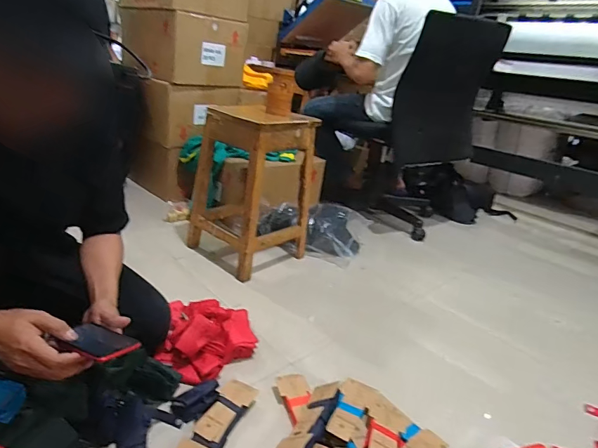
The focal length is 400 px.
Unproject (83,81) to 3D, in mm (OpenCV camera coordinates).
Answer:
(-416, -277, 732)

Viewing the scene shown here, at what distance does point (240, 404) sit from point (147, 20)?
1.767m

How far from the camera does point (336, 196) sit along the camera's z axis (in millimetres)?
2251

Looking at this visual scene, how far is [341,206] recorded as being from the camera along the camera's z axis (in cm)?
169.2

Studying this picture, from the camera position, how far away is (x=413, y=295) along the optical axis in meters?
1.499

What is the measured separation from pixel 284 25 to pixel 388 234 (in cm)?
148.7

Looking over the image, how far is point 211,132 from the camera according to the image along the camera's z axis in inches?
51.62

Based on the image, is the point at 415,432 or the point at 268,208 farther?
the point at 268,208

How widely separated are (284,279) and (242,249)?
0.200 meters

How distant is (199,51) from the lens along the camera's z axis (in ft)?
5.913

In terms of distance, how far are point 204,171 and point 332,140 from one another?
1.002 m

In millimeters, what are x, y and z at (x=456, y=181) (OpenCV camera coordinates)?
(885, -241, 2355)

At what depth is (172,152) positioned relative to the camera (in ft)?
5.972

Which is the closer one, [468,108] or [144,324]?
[144,324]

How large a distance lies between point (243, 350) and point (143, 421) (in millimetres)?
277

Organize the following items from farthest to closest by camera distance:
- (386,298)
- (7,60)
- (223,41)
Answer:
(223,41), (386,298), (7,60)

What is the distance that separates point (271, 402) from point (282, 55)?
2.109m

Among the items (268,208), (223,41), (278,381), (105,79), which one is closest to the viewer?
(105,79)

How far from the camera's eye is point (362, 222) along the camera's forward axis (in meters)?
1.703

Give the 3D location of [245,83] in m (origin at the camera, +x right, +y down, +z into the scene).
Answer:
(-0.281, -0.732, 2.047)

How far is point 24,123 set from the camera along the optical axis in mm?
693

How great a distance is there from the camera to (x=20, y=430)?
0.619 meters
